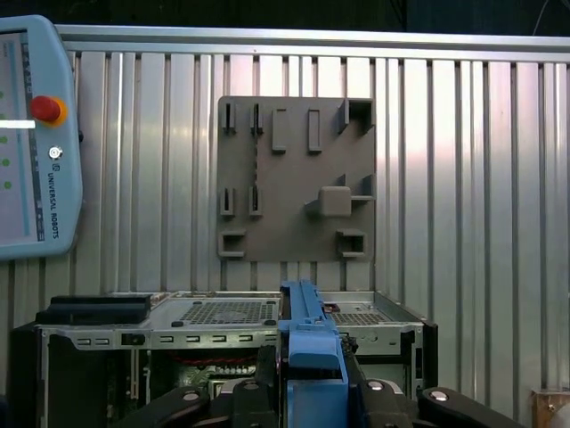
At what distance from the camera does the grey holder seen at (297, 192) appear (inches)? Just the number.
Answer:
18.2
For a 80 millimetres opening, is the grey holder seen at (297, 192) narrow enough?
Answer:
Nope
